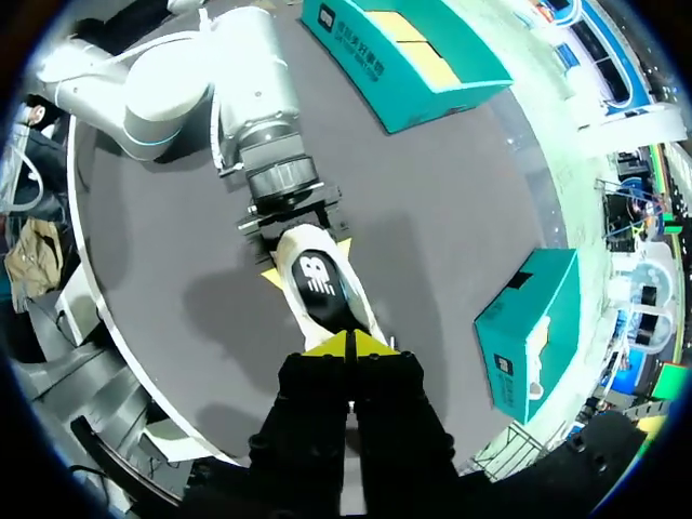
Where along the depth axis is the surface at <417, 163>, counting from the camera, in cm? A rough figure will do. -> 38 cm
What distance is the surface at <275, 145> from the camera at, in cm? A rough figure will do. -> 22 cm
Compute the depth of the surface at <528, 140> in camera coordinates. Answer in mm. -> 480 mm
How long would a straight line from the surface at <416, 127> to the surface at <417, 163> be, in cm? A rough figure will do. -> 8 cm
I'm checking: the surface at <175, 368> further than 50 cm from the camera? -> no
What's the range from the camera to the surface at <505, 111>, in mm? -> 455 mm
